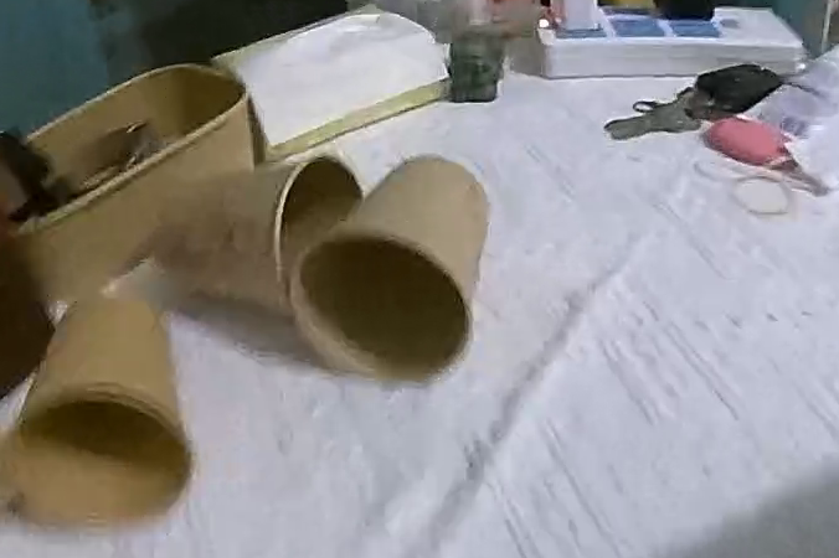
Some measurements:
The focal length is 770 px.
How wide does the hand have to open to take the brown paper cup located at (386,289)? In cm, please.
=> Approximately 7.2 centimetres
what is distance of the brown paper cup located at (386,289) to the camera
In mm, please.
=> Approximately 334 millimetres
